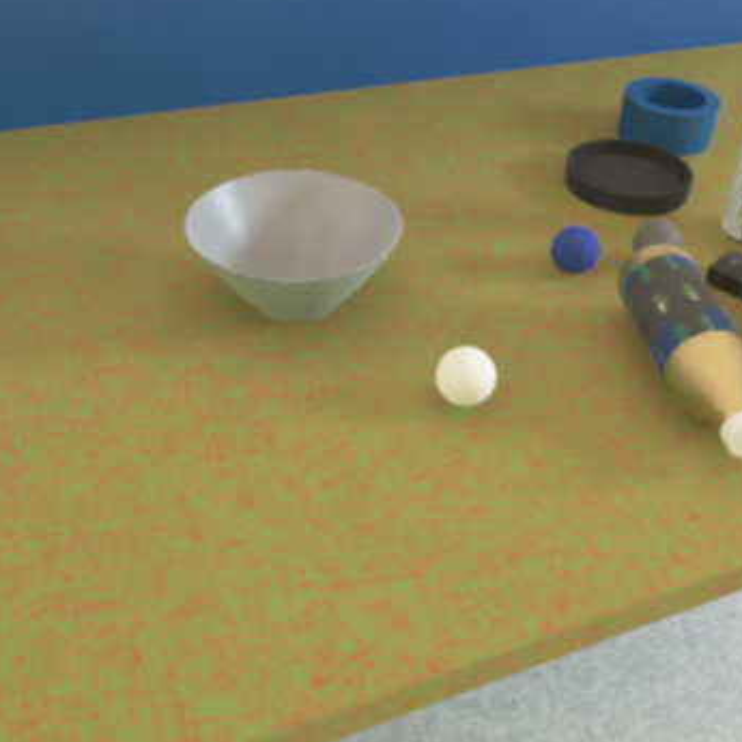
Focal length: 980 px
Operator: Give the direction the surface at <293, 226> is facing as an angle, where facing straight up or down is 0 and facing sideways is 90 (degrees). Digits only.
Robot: 54
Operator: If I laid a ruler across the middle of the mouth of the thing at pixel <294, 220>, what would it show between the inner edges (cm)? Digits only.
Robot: 16.6
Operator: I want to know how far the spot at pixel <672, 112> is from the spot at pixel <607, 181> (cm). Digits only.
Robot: 12.0
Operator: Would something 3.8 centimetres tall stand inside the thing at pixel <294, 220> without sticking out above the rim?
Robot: yes
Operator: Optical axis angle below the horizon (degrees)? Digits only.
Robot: 39
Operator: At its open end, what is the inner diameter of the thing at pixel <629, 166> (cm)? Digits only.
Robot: 12.2
